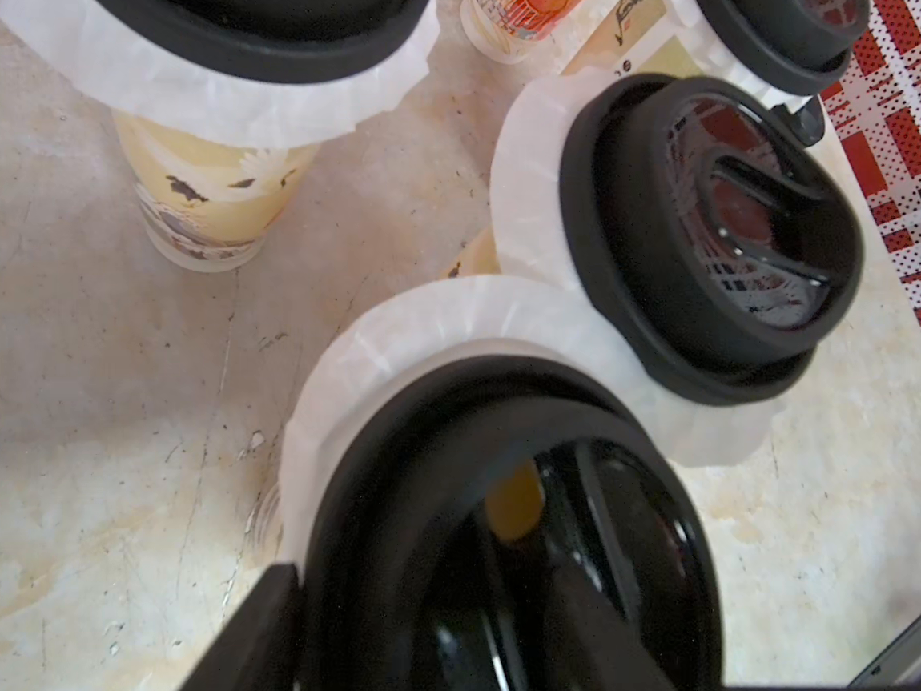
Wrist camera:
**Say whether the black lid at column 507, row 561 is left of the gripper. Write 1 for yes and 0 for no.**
0

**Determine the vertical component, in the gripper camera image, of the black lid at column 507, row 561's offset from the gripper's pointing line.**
up: 0.011 m

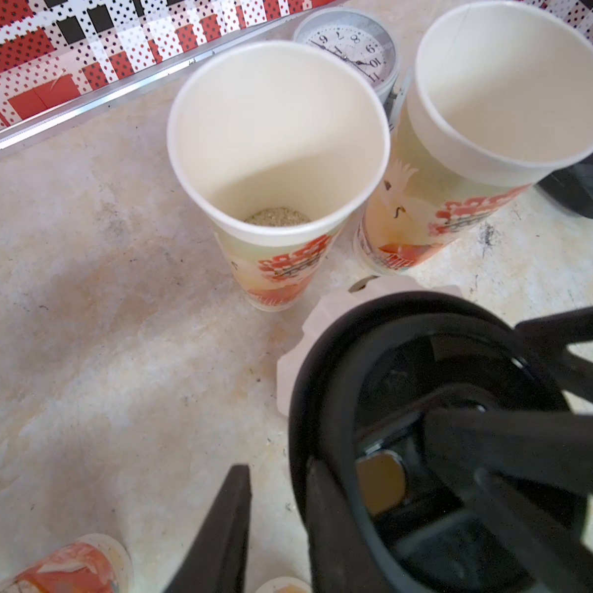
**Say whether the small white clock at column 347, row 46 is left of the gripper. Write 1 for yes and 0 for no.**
0

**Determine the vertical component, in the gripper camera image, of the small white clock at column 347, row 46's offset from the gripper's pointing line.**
up: 0.141 m

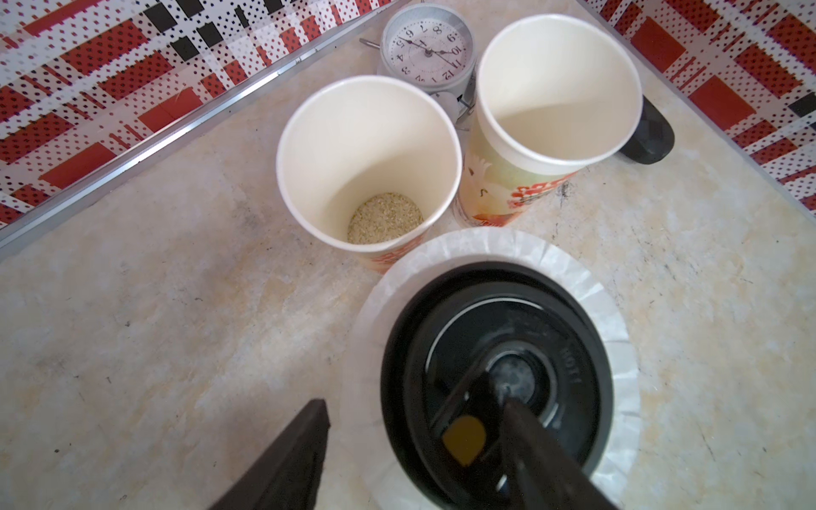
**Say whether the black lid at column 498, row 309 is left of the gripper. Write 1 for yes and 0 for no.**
0

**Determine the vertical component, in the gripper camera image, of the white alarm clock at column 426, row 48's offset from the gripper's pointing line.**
up: 0.132 m

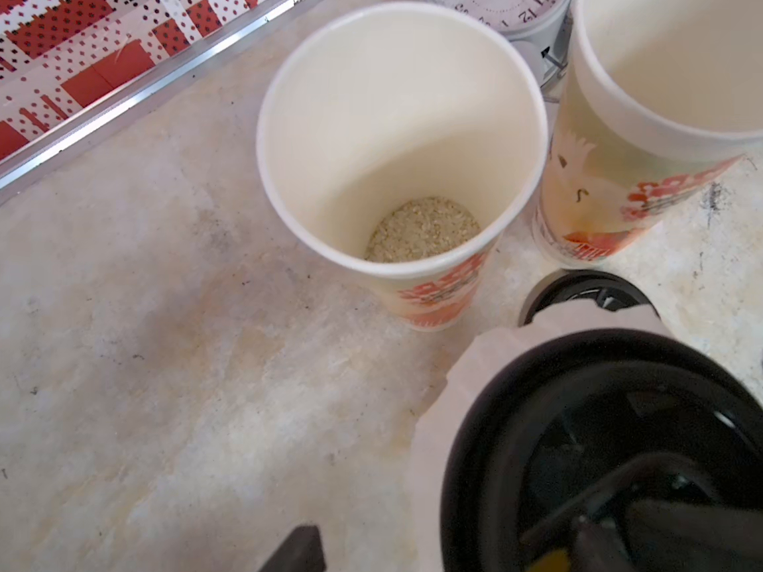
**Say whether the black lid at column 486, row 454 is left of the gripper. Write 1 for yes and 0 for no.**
0

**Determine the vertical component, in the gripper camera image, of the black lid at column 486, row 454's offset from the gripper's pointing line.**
up: 0.010 m

